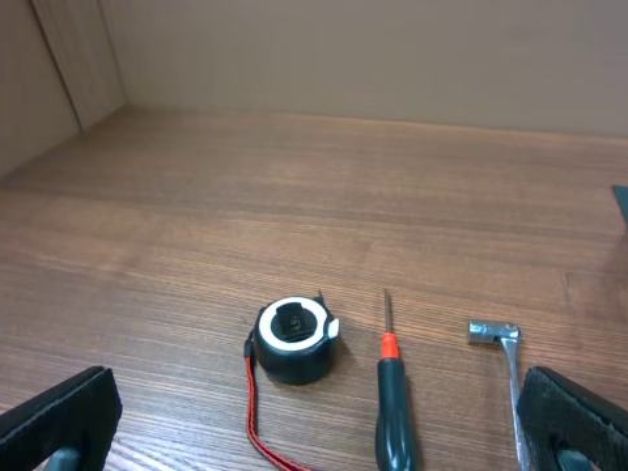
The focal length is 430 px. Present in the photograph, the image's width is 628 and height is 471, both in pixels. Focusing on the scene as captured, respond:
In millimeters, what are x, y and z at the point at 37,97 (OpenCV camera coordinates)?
(-372, -186, 576)

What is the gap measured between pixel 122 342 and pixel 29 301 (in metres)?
0.105

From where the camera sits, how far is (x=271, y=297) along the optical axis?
1.116 feet

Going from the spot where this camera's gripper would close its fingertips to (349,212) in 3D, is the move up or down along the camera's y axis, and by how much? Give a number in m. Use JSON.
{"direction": "up", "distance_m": 0.057}

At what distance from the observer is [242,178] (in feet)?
1.633

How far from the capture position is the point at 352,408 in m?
0.260

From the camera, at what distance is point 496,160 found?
1.632ft

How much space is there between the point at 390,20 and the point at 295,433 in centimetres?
48.9

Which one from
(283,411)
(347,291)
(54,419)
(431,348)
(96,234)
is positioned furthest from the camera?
(96,234)

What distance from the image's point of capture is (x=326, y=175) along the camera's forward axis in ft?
1.606

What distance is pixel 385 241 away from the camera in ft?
1.275

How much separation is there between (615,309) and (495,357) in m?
0.110

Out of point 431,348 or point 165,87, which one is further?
point 165,87

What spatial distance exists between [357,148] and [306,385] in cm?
34.5

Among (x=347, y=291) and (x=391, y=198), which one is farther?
(x=391, y=198)

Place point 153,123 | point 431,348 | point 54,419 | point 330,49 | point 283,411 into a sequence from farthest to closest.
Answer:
point 153,123, point 330,49, point 431,348, point 283,411, point 54,419

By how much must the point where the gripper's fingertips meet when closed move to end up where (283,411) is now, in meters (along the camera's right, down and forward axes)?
(-0.020, 0.074, 0.166)

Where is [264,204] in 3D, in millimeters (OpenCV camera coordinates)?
(-51, -32, 449)

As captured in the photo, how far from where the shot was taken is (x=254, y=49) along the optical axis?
1.985 feet

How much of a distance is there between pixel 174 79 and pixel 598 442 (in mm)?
719

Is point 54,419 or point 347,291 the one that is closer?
point 54,419

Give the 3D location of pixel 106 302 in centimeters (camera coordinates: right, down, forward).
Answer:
(-16.8, 5.5, 34.7)

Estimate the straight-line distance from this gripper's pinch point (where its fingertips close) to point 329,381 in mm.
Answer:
191

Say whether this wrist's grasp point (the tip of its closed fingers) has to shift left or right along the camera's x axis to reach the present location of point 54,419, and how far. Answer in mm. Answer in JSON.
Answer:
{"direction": "left", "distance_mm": 46}

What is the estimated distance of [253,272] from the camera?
1.201 ft

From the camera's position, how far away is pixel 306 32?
569mm

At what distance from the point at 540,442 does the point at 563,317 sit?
0.261 meters
